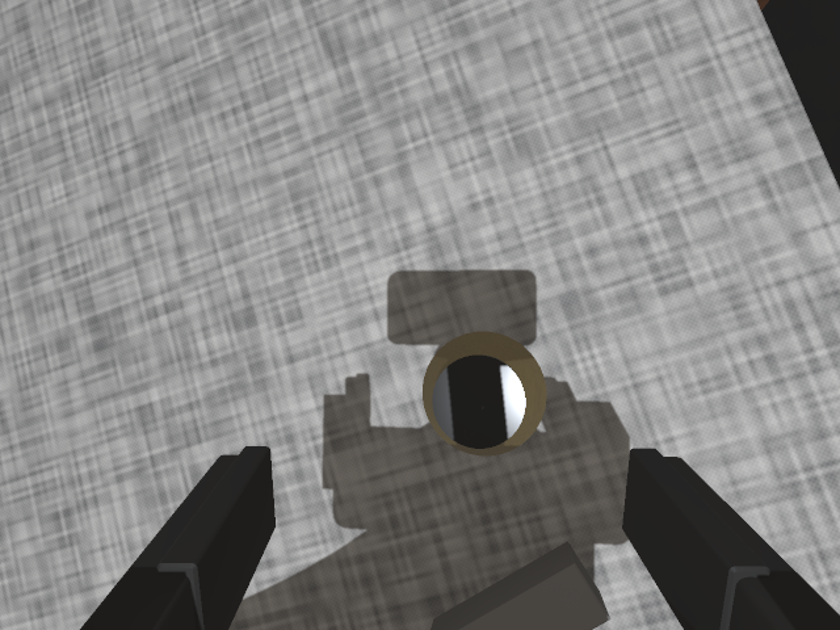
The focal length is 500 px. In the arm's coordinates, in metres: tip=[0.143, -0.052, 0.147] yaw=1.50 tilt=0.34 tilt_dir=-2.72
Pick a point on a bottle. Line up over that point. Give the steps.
Bottle: at (484, 393)
Spot straight below the gripper: (469, 441)
Gap right in the image ~ 0.007 m
Gap up in the image ~ 0.020 m
Image right, in the arm's axes = (cos(yaw), sin(yaw)) = (cos(1.50), sin(1.50)) = (0.071, 0.997)
Image up, in the arm's axes = (-sin(yaw), cos(yaw)) = (-0.997, 0.071)
Move = gap right * image right + gap up * image up = 0.007 * (0.071, 0.997) + 0.020 * (-0.997, 0.071) = (-0.019, 0.008) m
Target = tip + move = (0.143, -0.052) + (-0.019, 0.008) = (0.124, -0.044) m
Length of the move = sqrt((-0.019)**2 + 0.008**2) = 0.021 m
Lined up before moving (within 0.02 m)? 0.021 >= 0.02, so no
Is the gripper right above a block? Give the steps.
Block: at (533, 599)
Spot straight below the gripper: (469, 441)
Gap right in the image ~ 0.025 m
Gap up in the image ~ -0.082 m
Image right, in the arm's axes = (cos(yaw), sin(yaw)) = (cos(1.50), sin(1.50)) = (0.071, 0.997)
Image up, in the arm's axes = (-sin(yaw), cos(yaw)) = (-0.997, 0.071)
Move = gap right * image right + gap up * image up = 0.025 * (0.071, 0.997) + (-0.082) * (-0.997, 0.071) = (0.084, 0.019) m
Target = tip + move = (0.143, -0.052) + (0.084, 0.019) = (0.227, -0.033) m
Length of the move = sqrt(0.084**2 + 0.019**2) = 0.086 m
Lined up (within 0.02 m)? 0.086 >= 0.02, so no
